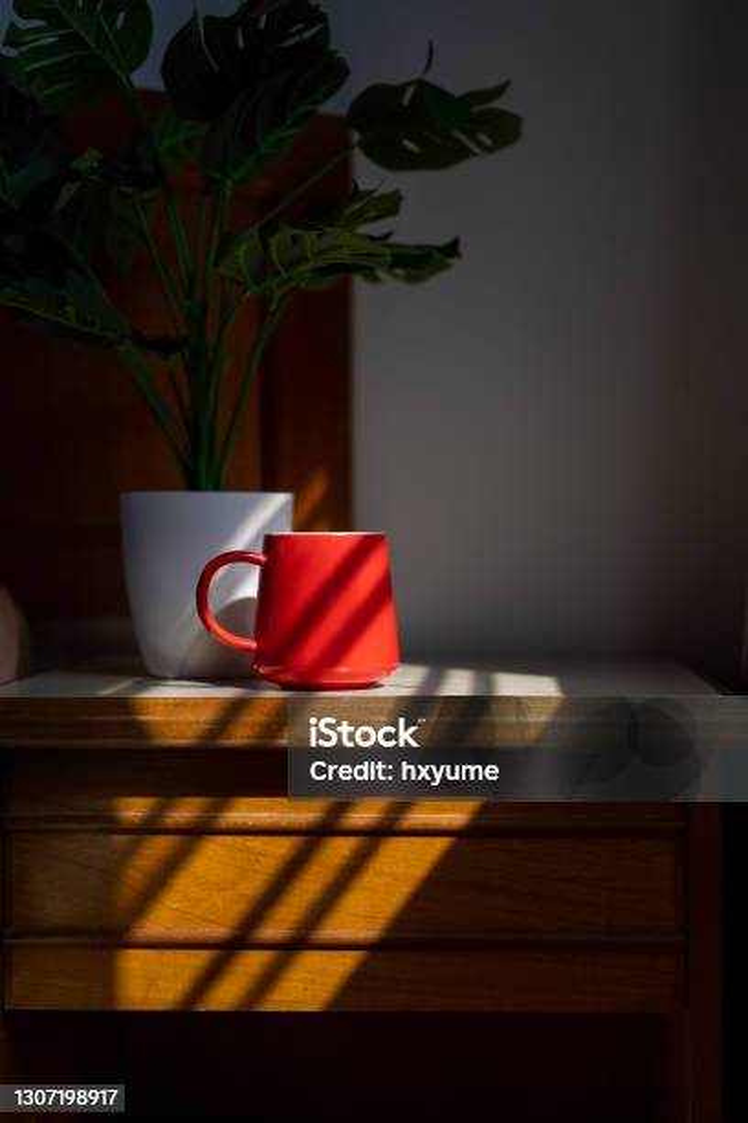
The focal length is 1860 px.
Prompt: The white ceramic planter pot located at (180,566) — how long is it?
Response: 0.13 meters

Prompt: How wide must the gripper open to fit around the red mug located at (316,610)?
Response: 0.13 meters

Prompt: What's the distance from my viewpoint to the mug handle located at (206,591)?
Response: 1.25 meters

